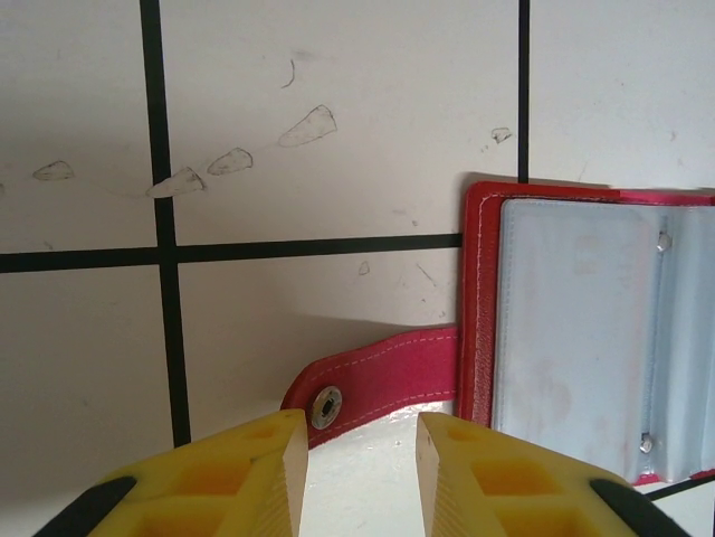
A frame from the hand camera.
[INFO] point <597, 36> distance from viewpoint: 13.6 cm
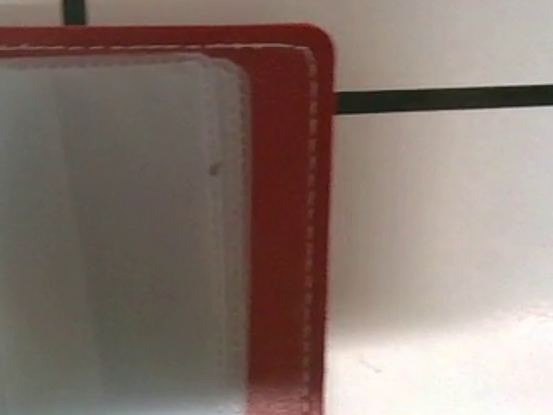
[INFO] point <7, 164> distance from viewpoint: 9.8 cm
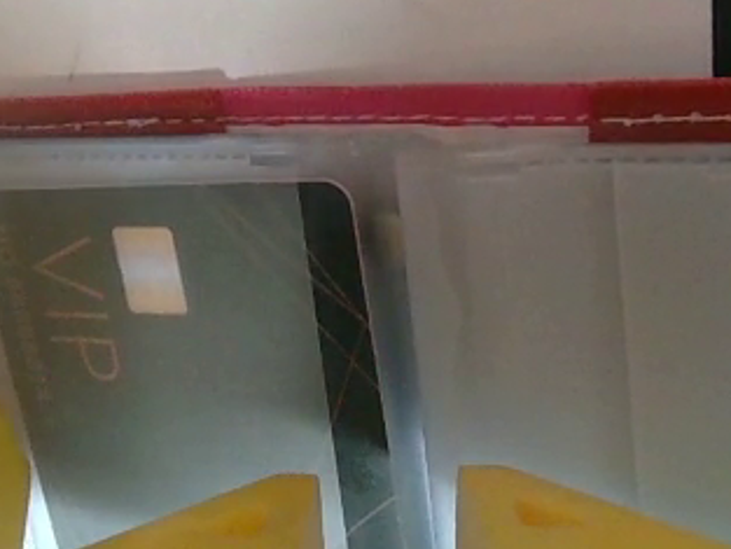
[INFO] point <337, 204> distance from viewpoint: 10.0 cm
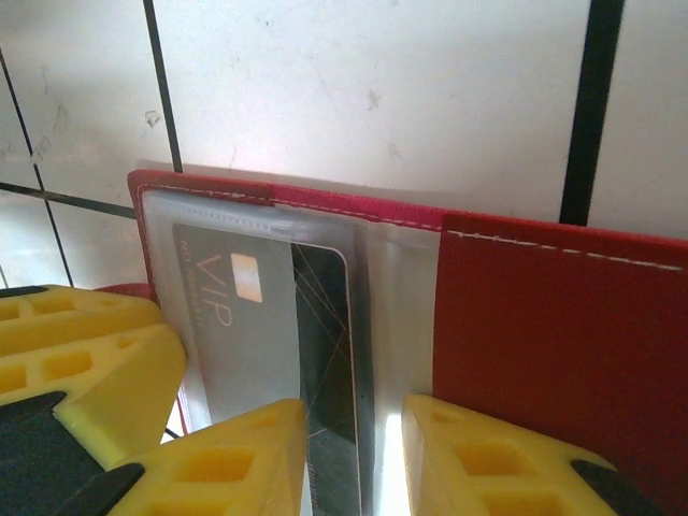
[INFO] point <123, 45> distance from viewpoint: 11.4 cm
